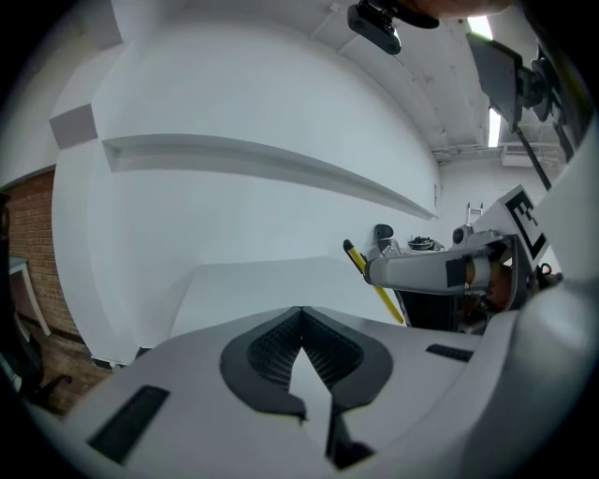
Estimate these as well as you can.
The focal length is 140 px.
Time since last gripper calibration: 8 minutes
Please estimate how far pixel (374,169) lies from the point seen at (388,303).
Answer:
That's roughly 55.0 inches.
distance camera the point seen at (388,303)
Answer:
That's 5.0 inches.
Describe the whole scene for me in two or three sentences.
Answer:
A fisheye view looks out over a gripper with dark ridged fingers towards a mostly white room with a long recessed ledge in the wall. On the right there's a light-coloured arm-like device with a black and white marker, next to a yellow and black stick-shaped object and some clutter. A patch of brick wall and brown floor shows on the left, and bright lights are on the ceiling at the upper right.
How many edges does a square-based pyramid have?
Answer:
8 edges
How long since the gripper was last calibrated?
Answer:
8 minutes
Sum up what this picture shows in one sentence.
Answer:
A wide-angle wrist view of a dark two-fingered gripper in a white-walled room, with equipment and clutter off to the right.
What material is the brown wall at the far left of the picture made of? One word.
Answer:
Brick
